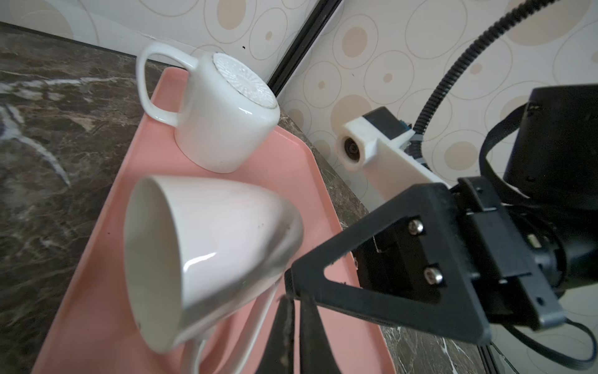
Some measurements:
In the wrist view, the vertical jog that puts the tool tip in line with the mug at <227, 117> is 56 mm up.
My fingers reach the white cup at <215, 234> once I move 33 mm to the left, 32 mm up and 8 mm forward.
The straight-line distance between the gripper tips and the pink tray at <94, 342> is 105 mm.
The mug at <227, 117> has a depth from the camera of 185 mm.
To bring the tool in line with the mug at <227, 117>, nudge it left.
